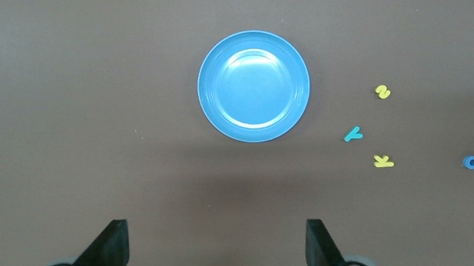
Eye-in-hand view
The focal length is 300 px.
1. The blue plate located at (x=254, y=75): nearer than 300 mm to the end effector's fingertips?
No.
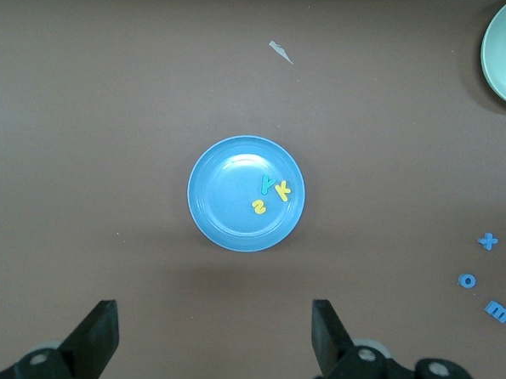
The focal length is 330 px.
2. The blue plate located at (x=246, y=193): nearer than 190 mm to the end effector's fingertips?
No.
